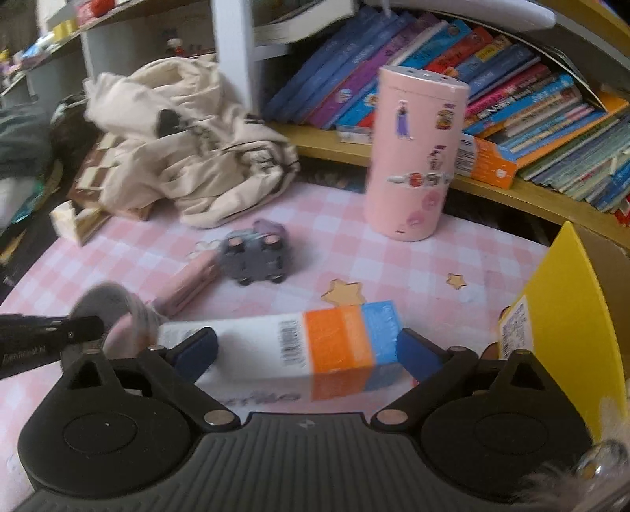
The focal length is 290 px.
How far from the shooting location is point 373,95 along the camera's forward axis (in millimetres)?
339

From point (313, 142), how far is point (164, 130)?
0.620 ft

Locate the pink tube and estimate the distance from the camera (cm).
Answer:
(186, 281), 22.8 cm

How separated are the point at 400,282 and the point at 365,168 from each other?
19.1cm

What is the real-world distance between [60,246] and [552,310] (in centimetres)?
51.5

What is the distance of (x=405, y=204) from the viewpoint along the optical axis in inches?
10.21

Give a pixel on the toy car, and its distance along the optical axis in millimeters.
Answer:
[254, 258], 235 millimeters

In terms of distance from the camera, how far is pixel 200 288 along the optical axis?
24.3cm

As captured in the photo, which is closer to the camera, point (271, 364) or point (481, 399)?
point (481, 399)

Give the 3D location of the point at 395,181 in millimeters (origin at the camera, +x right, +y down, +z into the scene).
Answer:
(82, -73, 250)

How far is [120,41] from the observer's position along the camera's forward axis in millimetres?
422

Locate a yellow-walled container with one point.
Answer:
[566, 315]

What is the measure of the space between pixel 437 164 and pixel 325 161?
0.629 ft

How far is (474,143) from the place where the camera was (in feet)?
0.973

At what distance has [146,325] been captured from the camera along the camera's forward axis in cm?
16.1

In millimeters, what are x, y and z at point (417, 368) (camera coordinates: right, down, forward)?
(46, 43, 108)

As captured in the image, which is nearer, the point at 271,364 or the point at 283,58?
the point at 271,364

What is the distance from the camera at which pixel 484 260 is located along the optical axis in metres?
0.269

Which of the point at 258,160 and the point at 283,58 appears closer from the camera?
the point at 258,160

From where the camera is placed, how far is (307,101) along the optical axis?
37.6cm
